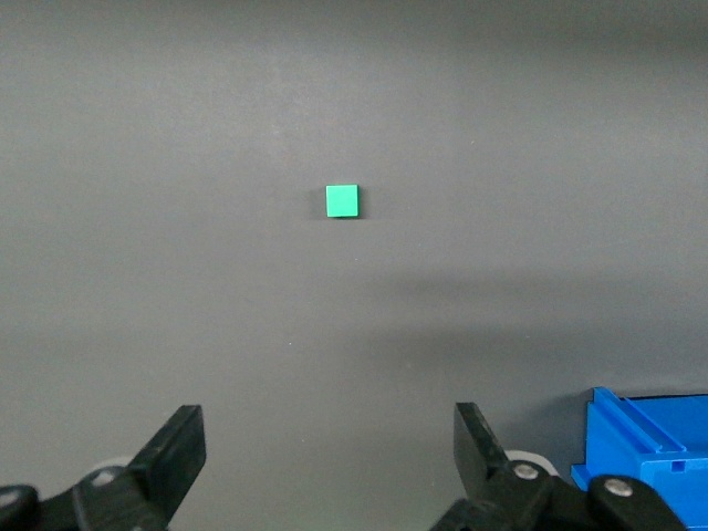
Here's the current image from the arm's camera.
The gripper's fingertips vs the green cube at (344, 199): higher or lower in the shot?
Lower
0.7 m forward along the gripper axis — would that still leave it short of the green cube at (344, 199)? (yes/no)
No
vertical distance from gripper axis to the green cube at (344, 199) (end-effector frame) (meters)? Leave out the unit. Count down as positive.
-0.114
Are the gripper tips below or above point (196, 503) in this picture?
Above
